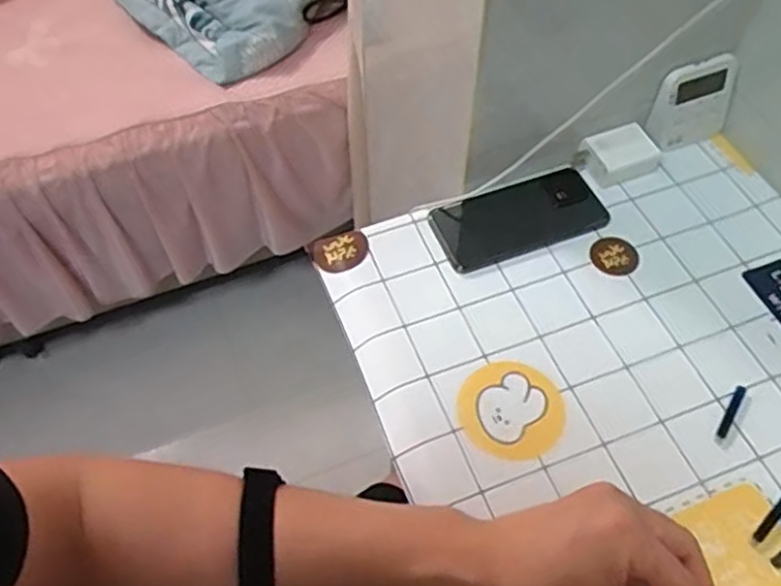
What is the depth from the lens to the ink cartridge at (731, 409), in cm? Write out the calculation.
Edge pixels: (742, 386), (719, 439)
True size across the view ≈ 4.3 cm
Size in pixels = √((742 − 719)² + (439 − 386)²) = 58 px
Focal length ≈ 710 px
Distance from the camera = focal length × true size / size in pixels = 710 × 4.3 / 58 = 52.6 cm
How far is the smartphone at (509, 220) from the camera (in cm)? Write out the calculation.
Edge pixels: (440, 244), (594, 193)
True size across the view ≈ 14.4 cm
Size in pixels = √((594 − 440)² + (244 − 193)²) = 162 px
Distance from the camera = focal length × true size / size in pixels = 710 × 14.4 / 162 = 63.1 cm
